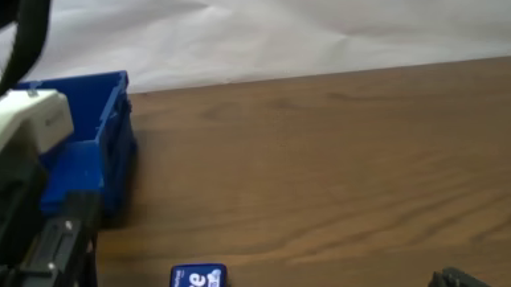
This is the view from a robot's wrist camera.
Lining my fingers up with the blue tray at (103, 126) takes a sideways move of 0.111 m left.
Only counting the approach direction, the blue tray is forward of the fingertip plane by 0.252 m.
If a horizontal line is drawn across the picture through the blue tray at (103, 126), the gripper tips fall below it.
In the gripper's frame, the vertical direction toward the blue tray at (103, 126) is down.
